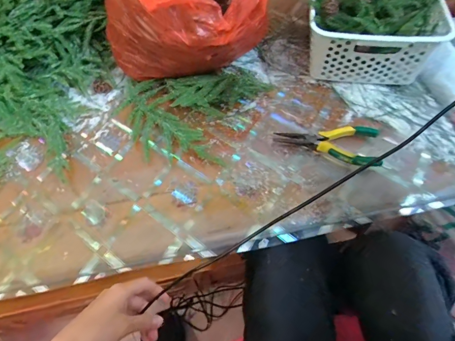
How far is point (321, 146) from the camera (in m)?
0.503
